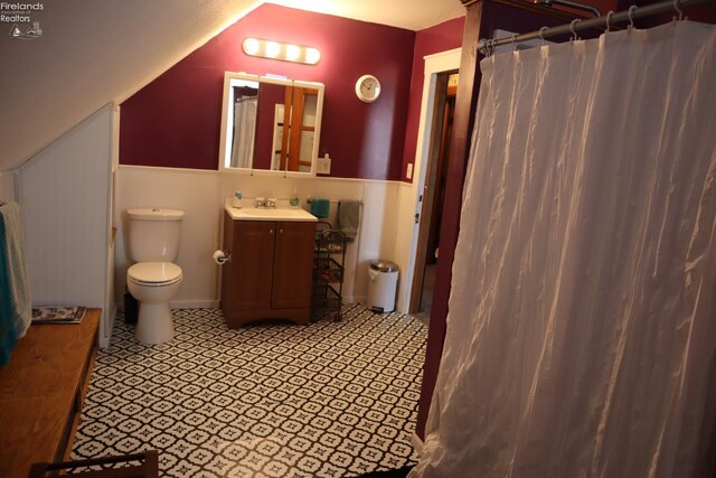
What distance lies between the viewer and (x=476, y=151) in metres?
1.99

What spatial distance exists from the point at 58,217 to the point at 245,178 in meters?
1.38

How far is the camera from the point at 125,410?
260 centimetres

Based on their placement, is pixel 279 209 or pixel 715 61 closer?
pixel 715 61

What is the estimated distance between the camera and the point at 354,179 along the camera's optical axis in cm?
440

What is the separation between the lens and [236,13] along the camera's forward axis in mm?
2797

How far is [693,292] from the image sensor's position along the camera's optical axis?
1.19 m

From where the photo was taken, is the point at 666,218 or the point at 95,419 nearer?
the point at 666,218

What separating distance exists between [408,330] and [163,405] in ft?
6.54

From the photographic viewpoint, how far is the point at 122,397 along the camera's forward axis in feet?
8.89

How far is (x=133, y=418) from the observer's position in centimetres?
254

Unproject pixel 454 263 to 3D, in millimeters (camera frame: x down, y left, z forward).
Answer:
(98, -386, 2080)

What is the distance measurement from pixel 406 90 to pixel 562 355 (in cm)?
331

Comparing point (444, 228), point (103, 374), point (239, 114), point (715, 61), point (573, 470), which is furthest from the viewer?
point (239, 114)

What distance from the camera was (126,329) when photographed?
141 inches

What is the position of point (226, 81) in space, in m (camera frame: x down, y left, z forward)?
(-1.16, 0.96, 3.82)

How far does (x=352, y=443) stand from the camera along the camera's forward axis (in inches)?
98.1

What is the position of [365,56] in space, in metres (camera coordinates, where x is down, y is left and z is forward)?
(-1.47, -0.06, 4.21)

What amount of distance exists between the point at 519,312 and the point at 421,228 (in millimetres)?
2562

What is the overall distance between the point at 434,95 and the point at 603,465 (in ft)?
10.5

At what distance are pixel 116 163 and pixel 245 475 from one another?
2.35 meters

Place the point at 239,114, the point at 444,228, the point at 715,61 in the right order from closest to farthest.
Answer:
1. the point at 715,61
2. the point at 444,228
3. the point at 239,114
